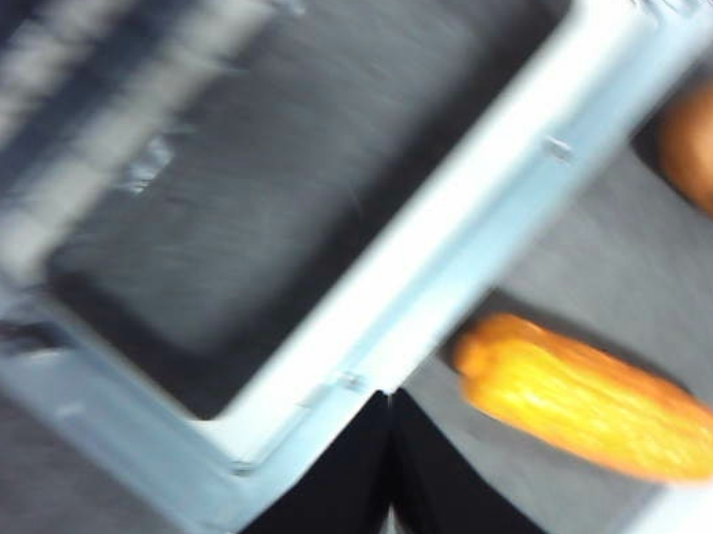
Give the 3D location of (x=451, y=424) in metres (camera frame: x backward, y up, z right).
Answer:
(-0.289, -0.073, 0.044)

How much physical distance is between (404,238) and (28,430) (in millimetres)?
185

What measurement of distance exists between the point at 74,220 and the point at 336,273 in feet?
0.373

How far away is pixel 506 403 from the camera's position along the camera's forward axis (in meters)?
0.248

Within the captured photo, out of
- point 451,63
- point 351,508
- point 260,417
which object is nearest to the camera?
point 351,508

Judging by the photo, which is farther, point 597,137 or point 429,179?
point 429,179

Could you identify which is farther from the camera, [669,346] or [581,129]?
[669,346]

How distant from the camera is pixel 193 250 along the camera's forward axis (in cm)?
27.7

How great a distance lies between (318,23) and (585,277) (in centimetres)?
16.6

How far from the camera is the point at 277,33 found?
0.268 meters

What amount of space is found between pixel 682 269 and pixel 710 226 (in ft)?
0.081

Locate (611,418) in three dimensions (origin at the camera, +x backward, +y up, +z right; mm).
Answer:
(-252, -63, 105)

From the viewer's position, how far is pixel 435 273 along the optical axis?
247 millimetres

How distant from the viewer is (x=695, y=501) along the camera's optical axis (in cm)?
29.9

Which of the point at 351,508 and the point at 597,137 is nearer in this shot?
the point at 351,508

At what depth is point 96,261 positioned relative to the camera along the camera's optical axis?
0.276 metres

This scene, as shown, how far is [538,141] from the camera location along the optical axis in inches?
9.87

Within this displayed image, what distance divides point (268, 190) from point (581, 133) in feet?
0.445

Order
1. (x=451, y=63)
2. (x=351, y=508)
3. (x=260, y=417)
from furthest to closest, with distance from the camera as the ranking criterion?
(x=451, y=63) → (x=260, y=417) → (x=351, y=508)

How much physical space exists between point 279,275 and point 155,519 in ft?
0.403

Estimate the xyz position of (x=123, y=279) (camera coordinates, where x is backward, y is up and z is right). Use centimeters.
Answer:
(-27.7, -0.5, -10.1)

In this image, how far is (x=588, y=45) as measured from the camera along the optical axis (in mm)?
253

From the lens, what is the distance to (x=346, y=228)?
279 mm
